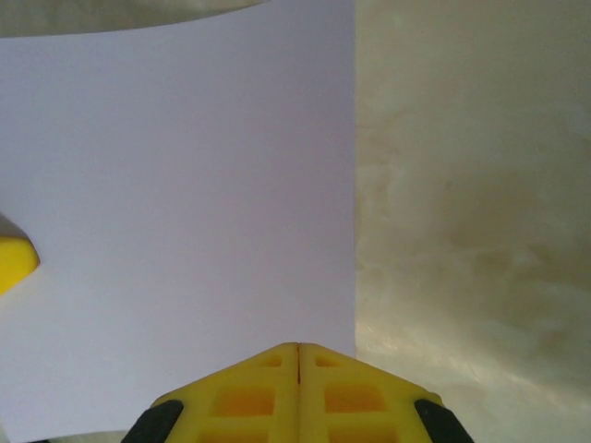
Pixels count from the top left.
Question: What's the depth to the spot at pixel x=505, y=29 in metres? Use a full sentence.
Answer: From where the picture was taken, the spot at pixel x=505, y=29 is about 0.084 m away.

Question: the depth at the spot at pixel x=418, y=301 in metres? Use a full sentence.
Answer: The spot at pixel x=418, y=301 is at a depth of 0.108 m.

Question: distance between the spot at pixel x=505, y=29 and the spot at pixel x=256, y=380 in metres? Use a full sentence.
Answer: The real-world distance between the spot at pixel x=505, y=29 and the spot at pixel x=256, y=380 is approximately 0.096 m.

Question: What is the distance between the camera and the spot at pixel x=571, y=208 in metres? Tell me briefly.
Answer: The spot at pixel x=571, y=208 sits 0.082 m from the camera.

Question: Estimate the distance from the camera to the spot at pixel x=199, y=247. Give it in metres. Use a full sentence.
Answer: The spot at pixel x=199, y=247 is at a depth of 0.156 m.

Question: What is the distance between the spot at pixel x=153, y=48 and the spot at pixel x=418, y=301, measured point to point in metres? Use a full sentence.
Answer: The segment joining the spot at pixel x=153, y=48 and the spot at pixel x=418, y=301 has a length of 0.139 m.

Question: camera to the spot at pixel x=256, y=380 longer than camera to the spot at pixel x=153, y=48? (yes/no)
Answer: no

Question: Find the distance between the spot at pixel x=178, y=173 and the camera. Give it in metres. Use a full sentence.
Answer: In camera coordinates, the spot at pixel x=178, y=173 has a depth of 0.152 m.

